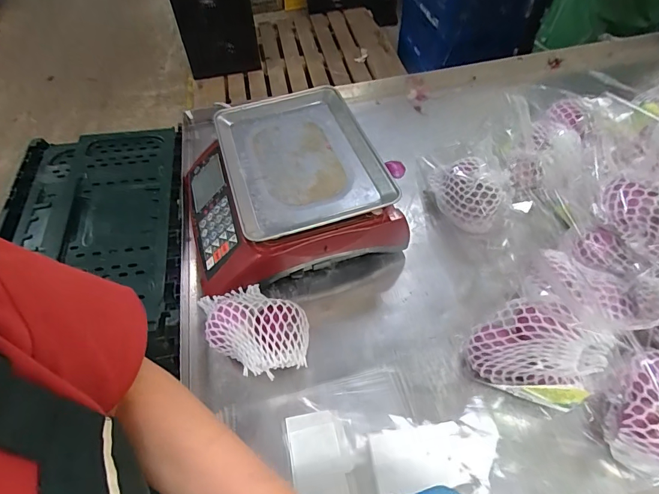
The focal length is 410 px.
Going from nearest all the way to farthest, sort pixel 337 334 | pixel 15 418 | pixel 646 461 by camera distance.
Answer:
1. pixel 15 418
2. pixel 646 461
3. pixel 337 334

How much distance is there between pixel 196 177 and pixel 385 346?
483 millimetres

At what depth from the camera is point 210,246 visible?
0.674 metres

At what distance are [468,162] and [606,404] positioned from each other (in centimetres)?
40.7

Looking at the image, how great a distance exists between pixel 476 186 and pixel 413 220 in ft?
0.412

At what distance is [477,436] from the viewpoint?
1.624ft

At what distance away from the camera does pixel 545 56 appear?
3.368ft

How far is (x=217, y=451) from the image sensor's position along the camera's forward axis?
333 mm

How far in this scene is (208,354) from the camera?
2.007 ft

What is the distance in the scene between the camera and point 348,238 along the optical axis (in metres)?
0.628

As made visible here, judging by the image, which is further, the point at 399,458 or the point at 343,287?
the point at 343,287

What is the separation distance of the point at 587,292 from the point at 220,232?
0.550 metres

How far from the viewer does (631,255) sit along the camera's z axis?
61.6 centimetres

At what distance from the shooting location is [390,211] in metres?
0.627

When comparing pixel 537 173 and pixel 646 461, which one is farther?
pixel 537 173

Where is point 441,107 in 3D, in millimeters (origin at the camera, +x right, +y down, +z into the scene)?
(270, -342, 1012)

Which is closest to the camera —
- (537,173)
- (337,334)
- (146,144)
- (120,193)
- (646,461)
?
(646,461)

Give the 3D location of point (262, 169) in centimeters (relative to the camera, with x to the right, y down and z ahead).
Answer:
(-11.4, -13.1, 68.0)

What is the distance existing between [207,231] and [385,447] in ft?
1.437

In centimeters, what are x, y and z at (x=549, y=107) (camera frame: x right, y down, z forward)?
(42.4, -27.0, 81.6)

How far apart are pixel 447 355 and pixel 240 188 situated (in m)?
0.405

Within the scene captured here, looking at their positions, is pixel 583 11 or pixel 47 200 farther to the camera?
pixel 583 11

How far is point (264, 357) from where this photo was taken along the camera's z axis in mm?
511
